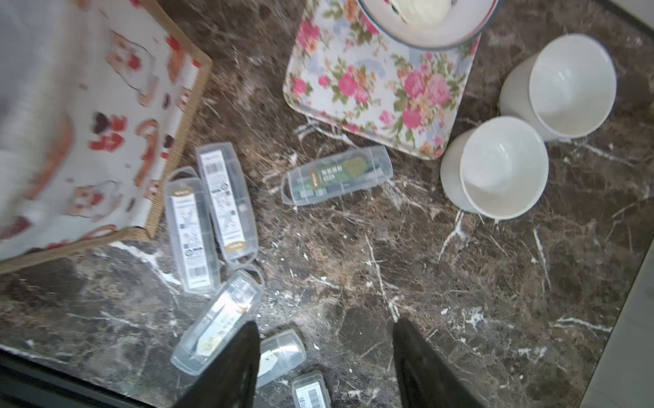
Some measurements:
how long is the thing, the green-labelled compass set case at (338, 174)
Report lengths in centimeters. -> It's about 14.2 centimeters long.
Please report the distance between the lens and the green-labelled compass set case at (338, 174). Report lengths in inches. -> 11.0 inches or so.
